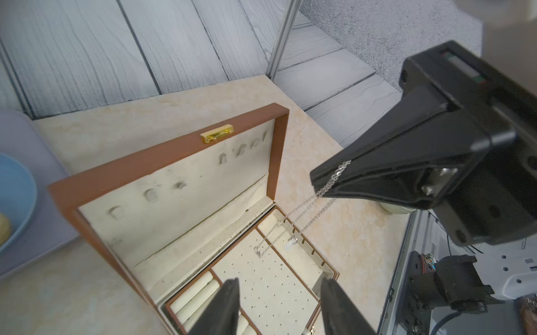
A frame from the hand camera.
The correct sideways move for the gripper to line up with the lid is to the left.
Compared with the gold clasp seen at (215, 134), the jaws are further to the right in the image.
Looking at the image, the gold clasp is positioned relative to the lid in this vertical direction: up.
